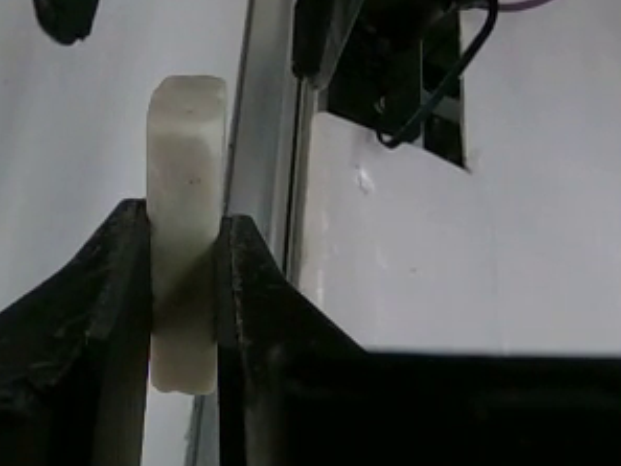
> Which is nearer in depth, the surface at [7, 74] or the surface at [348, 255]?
The surface at [7, 74]
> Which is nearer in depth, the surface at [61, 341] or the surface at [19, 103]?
The surface at [61, 341]
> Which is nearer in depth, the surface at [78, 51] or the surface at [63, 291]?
The surface at [63, 291]
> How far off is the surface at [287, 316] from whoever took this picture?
9.5 cm
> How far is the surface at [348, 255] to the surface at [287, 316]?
41.4 cm
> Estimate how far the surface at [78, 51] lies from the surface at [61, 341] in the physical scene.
41.0 cm
